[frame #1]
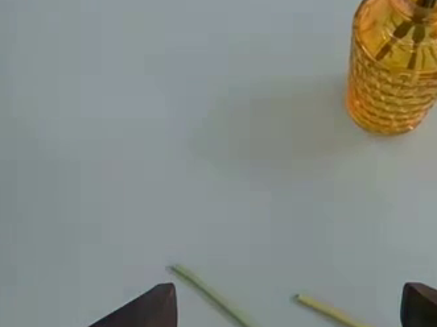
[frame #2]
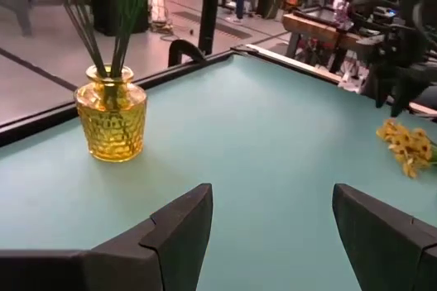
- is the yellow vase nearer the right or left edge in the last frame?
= left
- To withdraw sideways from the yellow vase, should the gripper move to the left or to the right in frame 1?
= left
